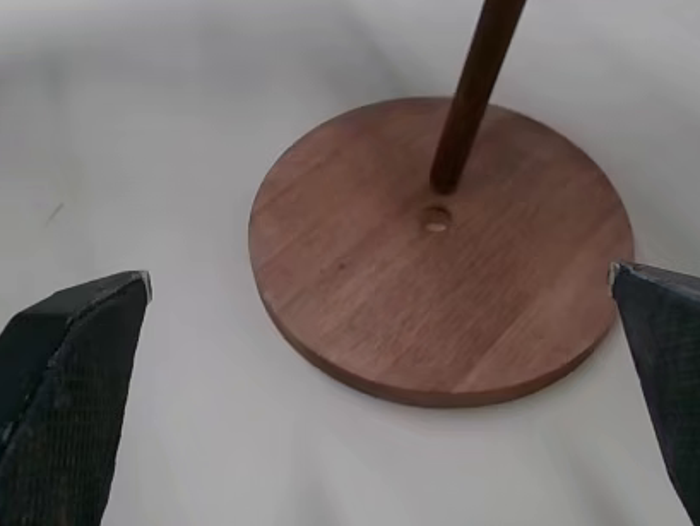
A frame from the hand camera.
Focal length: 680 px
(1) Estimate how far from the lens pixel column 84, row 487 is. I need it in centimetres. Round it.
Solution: 7
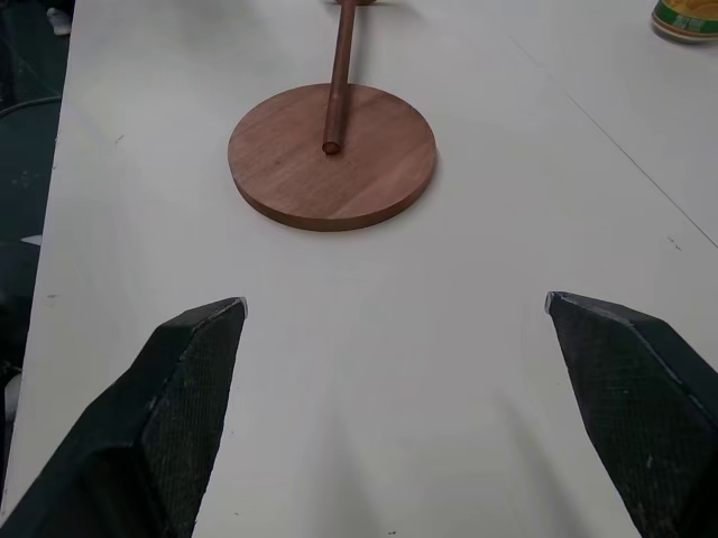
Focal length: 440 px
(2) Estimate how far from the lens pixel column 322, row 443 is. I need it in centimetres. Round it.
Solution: 19
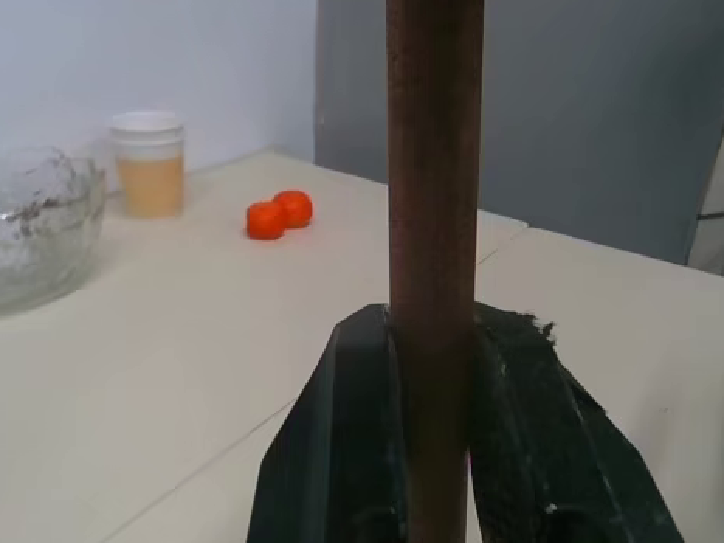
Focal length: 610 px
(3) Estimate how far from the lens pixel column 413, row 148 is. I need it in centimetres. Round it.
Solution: 8
